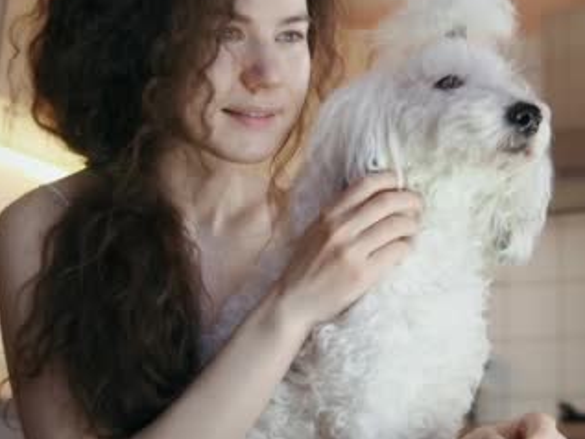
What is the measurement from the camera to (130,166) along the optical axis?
115cm

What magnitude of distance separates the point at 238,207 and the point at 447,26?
36 centimetres

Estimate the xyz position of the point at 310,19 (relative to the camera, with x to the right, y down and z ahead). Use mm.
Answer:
(25, -264, 1361)

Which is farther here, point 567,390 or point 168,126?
point 567,390

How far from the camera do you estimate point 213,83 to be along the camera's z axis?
1.08 metres

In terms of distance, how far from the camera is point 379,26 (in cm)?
113

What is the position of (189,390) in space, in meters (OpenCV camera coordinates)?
(-0.09, 0.14, 0.87)

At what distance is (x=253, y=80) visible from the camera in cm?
107

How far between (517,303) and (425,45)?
290 centimetres

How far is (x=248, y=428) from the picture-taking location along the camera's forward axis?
2.84 feet

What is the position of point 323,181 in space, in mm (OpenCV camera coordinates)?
(31, -38, 1028)

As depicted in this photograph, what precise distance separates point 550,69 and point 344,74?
249cm

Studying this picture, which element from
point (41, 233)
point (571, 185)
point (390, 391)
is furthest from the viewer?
point (571, 185)

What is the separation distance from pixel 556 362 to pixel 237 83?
290cm

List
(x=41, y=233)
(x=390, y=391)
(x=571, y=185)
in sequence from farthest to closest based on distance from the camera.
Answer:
(x=571, y=185), (x=41, y=233), (x=390, y=391)

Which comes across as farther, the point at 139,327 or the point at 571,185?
the point at 571,185

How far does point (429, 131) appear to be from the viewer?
994 millimetres

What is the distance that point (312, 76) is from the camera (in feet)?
4.56

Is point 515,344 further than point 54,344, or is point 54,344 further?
point 515,344

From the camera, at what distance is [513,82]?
1098 mm

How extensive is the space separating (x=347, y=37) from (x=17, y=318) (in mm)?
747

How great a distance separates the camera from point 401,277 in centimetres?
95

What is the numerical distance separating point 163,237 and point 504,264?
0.36 meters
